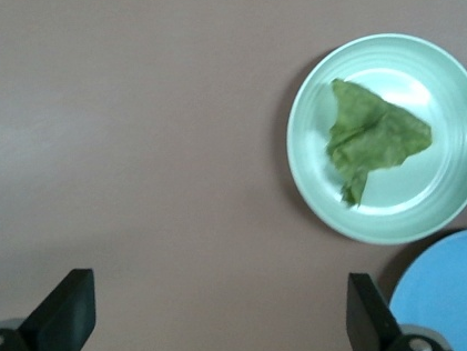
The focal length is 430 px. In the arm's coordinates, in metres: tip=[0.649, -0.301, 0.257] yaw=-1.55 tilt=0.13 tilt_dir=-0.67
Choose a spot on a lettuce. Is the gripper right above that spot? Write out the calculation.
Lettuce: at (373, 137)
Going straight down, the gripper lands at: (216, 199)
Offset right in the picture ≈ 0.146 m
Offset up in the picture ≈ 0.057 m
Picture right, in the arm's axes = (cos(yaw), sin(yaw)) = (cos(-1.55), sin(-1.55)) = (0.021, -1.000)
Picture up, in the arm's axes = (-sin(yaw), cos(yaw)) = (1.000, 0.021)
Move = offset right × picture right + offset up × picture up = 0.146 × (0.021, -1.000) + 0.057 × (1.000, 0.021) = (0.060, -0.145) m
Goal = tip + move = (0.649, -0.301) + (0.060, -0.145) = (0.709, -0.446) m
Distance to move = √(0.060² + (-0.145)²) = 0.157 m
Lined up (within 0.02 m)? 0.157 ≥ 0.02, so no
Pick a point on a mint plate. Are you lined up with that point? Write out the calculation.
Mint plate: at (445, 188)
Going straight down, the gripper lands at: (216, 199)
Offset right in the picture ≈ 0.223 m
Offset up in the picture ≈ 0.006 m
Picture right, in the arm's axes = (cos(yaw), sin(yaw)) = (cos(-1.55), sin(-1.55)) = (0.021, -1.000)
Picture up, in the arm's axes = (-sin(yaw), cos(yaw)) = (1.000, 0.021)
Move = offset right × picture right + offset up × picture up = 0.223 × (0.021, -1.000) + 0.006 × (1.000, 0.021) = (0.011, -0.223) m
Goal = tip + move = (0.649, -0.301) + (0.011, -0.223) = (0.660, -0.524) m
Distance to move = √(0.011² + (-0.223)²) = 0.223 m
Lined up (within 0.02 m)? 0.223 ≥ 0.02, so no
